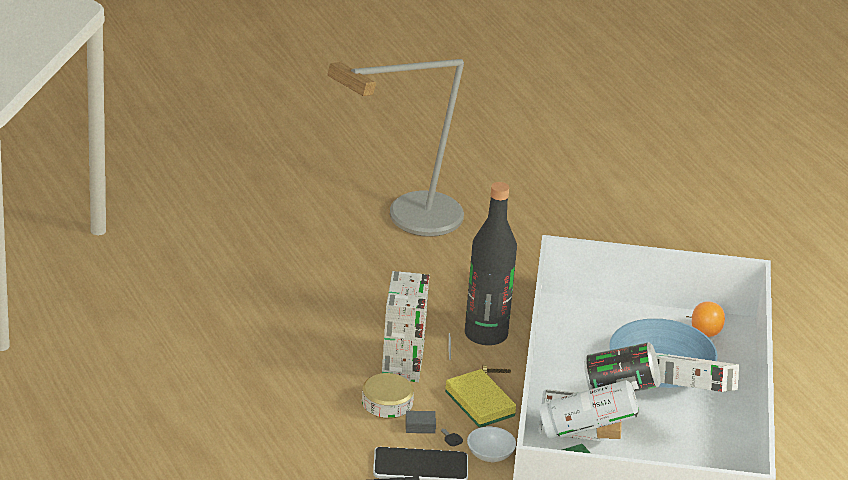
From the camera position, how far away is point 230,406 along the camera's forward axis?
3.873 meters

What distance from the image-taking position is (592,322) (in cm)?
412.7

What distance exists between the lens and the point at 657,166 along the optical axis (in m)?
4.574

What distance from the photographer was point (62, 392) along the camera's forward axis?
12.717 feet

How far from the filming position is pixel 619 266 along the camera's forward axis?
13.597ft

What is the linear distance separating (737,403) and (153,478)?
991 mm

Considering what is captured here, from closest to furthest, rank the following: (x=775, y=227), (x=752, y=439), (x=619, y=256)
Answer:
(x=752, y=439), (x=619, y=256), (x=775, y=227)

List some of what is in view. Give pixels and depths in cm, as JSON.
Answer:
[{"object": "box", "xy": [405, 324], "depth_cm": 389.3}, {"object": "bowl", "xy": [491, 443], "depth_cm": 382.8}]

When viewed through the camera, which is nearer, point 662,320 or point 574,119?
point 662,320

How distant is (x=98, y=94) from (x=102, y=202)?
22.6 cm

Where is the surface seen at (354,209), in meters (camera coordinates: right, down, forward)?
(-0.129, -0.057, 4.383)

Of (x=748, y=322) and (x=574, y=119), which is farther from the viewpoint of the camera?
(x=574, y=119)

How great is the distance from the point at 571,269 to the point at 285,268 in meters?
0.511

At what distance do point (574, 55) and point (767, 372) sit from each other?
1251 millimetres

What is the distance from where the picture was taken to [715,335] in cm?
411.8

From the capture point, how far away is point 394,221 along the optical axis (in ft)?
14.239

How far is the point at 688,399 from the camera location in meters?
3.961

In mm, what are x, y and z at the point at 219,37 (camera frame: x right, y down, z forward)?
(-424, -420, 4887)
